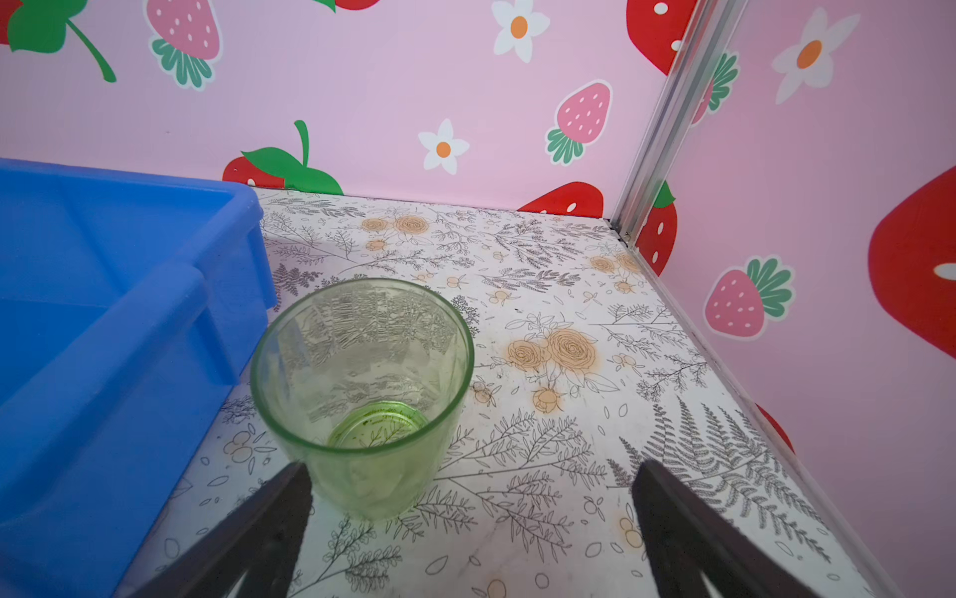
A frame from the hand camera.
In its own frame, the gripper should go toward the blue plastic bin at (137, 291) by 5.0 inches to the left and 1.2 inches up.
